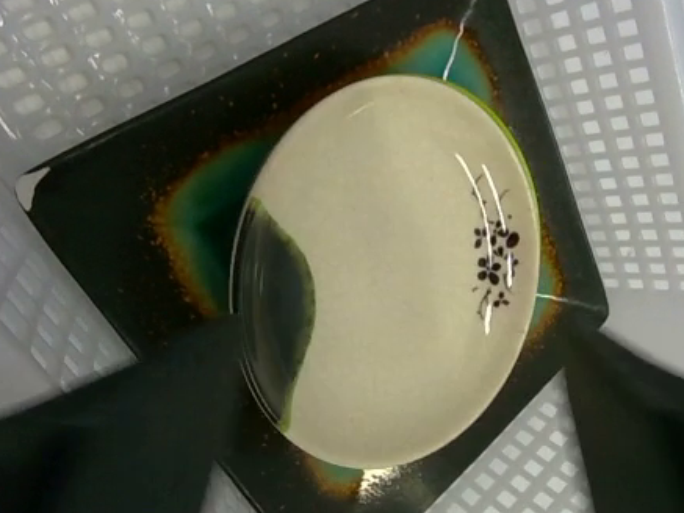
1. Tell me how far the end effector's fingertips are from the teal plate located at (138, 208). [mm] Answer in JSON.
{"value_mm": 98}
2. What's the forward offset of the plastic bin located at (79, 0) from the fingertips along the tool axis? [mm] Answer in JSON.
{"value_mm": 112}
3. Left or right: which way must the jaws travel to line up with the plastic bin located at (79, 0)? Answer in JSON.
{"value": "left"}
